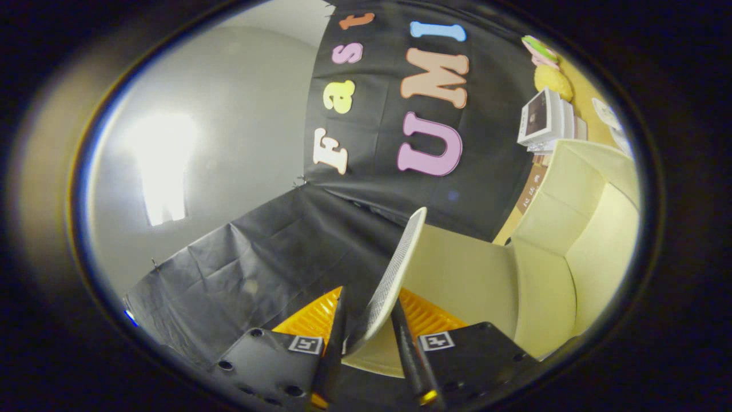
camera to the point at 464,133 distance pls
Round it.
71 cm
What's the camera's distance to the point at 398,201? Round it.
107 cm
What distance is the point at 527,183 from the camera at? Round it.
46 cm
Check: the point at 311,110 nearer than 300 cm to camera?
yes
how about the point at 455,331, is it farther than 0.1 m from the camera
no
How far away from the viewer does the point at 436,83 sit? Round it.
63 cm
